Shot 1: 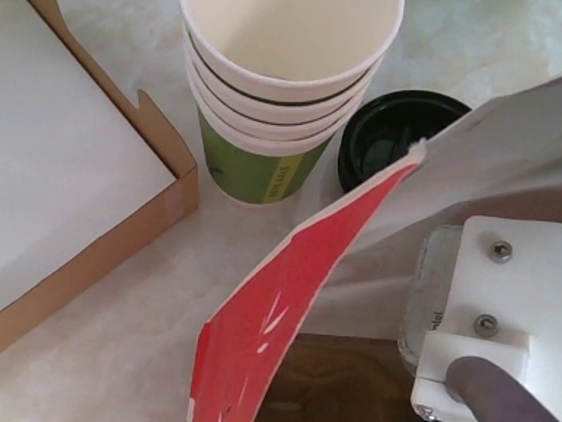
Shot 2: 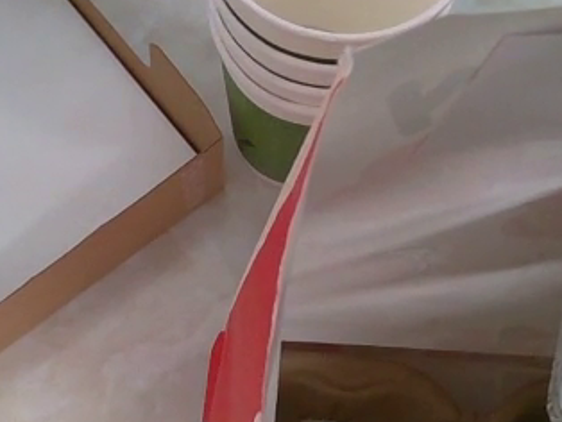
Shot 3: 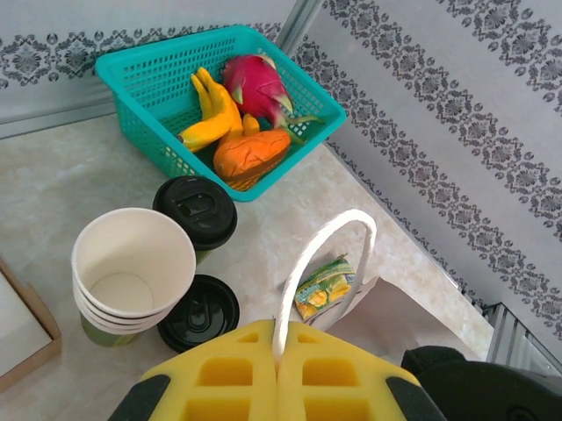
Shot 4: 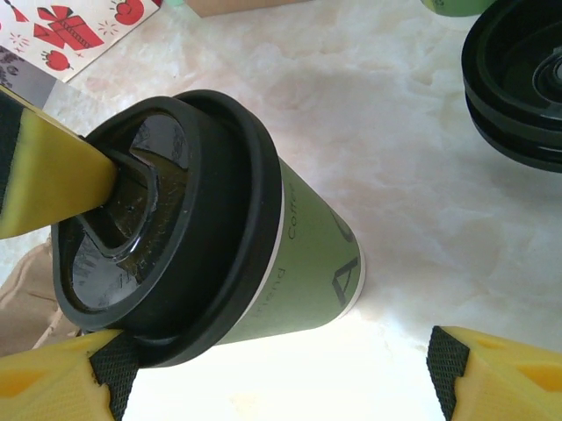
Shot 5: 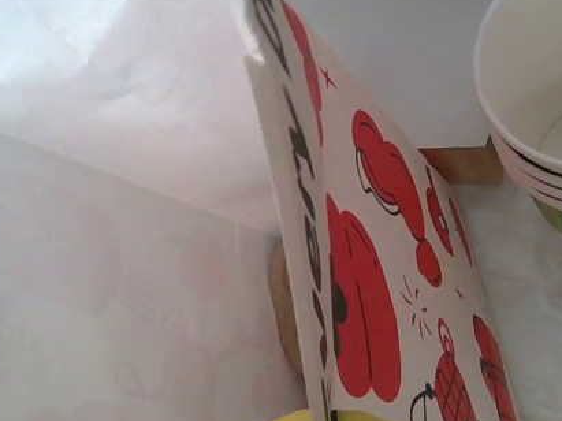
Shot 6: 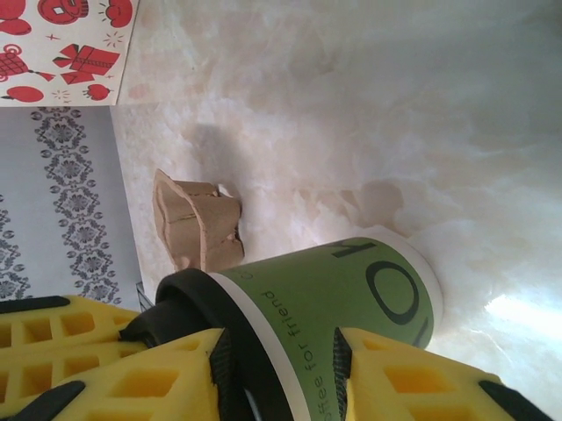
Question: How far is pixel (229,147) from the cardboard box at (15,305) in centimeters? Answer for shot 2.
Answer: 13.8

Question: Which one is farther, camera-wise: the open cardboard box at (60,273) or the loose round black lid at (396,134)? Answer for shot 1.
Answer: loose round black lid

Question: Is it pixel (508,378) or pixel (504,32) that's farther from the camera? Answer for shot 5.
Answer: pixel (508,378)

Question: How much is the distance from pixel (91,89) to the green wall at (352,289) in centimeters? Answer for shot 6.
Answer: 47.8

